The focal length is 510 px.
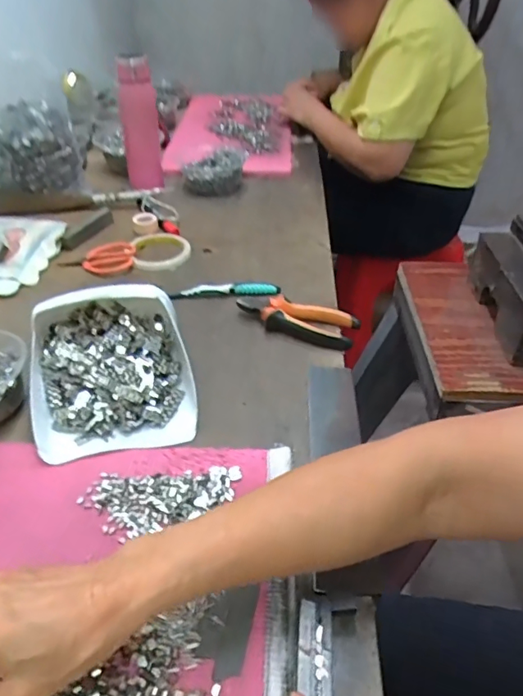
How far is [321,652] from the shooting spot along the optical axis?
1.063 feet

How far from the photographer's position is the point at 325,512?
1.065 ft

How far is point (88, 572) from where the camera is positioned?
309 mm

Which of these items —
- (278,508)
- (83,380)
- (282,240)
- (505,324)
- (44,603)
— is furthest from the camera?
(282,240)

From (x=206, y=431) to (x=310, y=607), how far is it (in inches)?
7.89

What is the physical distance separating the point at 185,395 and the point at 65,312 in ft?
0.511

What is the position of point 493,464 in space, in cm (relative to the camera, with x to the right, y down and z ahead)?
(13.7, 6.9, 30.0)

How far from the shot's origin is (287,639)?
1.158 feet

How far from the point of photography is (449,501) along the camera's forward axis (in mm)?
320

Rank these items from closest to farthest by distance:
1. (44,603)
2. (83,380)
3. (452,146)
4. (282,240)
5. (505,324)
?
(44,603) → (83,380) → (505,324) → (282,240) → (452,146)

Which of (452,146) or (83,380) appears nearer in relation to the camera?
(83,380)

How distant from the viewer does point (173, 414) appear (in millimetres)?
514

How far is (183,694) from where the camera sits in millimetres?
321

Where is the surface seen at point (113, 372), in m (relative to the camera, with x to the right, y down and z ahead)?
(-0.147, 0.025, 0.509)

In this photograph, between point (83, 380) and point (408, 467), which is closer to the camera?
point (408, 467)

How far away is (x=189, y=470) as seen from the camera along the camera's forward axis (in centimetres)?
45.3

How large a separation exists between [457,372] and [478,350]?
5.8cm

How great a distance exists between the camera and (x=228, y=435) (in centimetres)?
50.2

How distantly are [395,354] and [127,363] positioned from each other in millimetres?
570

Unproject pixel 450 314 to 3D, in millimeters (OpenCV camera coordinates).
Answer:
(267, -48, 723)

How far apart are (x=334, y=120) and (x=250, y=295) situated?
627mm

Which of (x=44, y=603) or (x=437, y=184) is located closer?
(x=44, y=603)

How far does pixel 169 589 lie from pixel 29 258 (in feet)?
1.917
